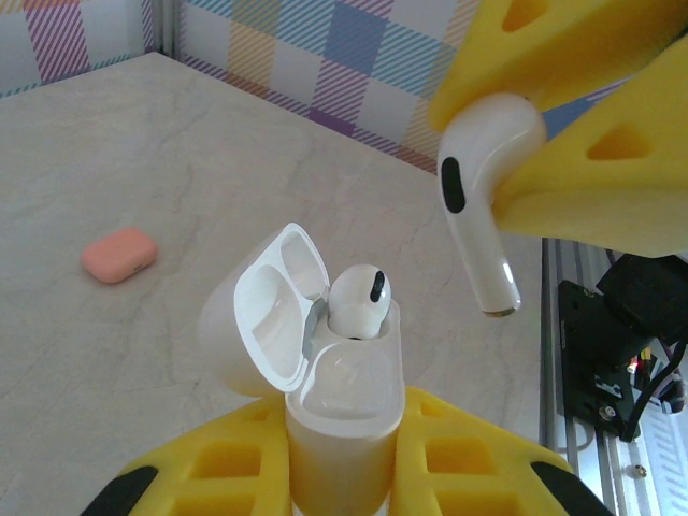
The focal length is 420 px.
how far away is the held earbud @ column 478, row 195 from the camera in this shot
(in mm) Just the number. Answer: 59
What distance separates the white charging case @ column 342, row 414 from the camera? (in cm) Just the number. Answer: 7.0
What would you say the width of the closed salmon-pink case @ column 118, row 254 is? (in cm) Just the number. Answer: 5.9
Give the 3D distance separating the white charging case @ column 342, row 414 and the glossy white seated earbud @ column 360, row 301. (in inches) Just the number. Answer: 1.2
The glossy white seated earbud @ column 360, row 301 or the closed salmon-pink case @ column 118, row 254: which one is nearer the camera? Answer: glossy white seated earbud
